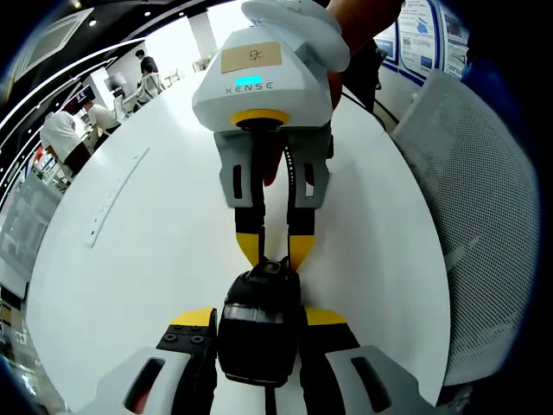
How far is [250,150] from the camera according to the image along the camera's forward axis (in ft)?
0.44

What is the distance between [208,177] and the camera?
0.27 metres

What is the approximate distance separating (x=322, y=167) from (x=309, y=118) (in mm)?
52

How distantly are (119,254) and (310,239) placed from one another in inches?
10.68

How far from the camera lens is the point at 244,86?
0.06 meters

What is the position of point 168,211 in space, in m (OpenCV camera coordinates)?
(-0.143, -0.010, 0.242)

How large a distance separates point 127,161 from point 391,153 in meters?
0.61

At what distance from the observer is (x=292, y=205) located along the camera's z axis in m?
0.14

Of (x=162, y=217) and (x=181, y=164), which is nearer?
(x=162, y=217)

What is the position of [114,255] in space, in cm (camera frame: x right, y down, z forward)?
(-23.8, 5.8, 21.3)

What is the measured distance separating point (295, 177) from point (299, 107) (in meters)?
0.07

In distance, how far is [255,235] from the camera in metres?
0.16

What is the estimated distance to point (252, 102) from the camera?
6.7 centimetres

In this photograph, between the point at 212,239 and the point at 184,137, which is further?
the point at 184,137

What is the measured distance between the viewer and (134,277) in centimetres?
18.9

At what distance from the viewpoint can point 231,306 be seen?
3.36 inches

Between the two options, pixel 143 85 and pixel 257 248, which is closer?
pixel 257 248
